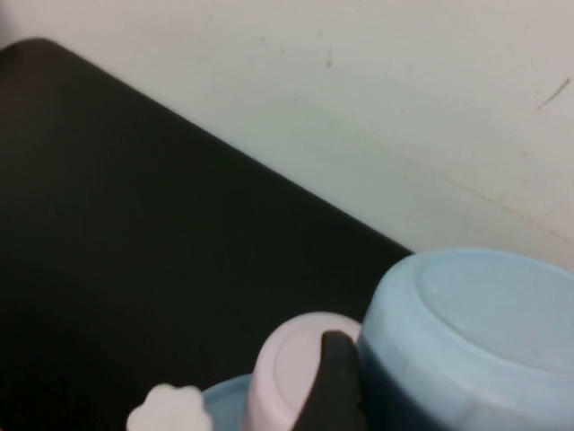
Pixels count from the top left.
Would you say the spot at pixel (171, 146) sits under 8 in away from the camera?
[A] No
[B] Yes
[A]
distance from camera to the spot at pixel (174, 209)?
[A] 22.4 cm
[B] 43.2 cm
[B]
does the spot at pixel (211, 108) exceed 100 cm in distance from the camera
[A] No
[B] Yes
[A]
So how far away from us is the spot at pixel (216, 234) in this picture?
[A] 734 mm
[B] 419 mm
[B]
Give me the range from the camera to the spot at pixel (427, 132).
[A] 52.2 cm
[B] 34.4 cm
[B]
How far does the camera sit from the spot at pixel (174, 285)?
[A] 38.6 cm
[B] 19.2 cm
[A]
